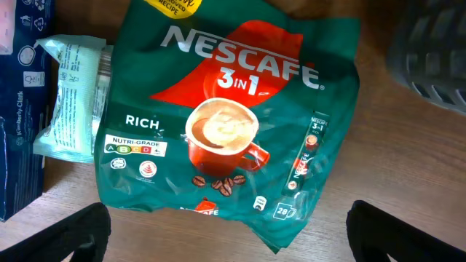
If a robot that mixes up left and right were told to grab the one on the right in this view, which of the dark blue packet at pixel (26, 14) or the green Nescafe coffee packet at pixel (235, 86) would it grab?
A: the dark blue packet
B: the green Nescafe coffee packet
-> A
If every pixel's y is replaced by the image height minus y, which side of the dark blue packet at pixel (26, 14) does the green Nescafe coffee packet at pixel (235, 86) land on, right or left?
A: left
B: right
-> B
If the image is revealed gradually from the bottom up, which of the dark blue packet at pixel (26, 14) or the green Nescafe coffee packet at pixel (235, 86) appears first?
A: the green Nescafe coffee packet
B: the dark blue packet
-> A
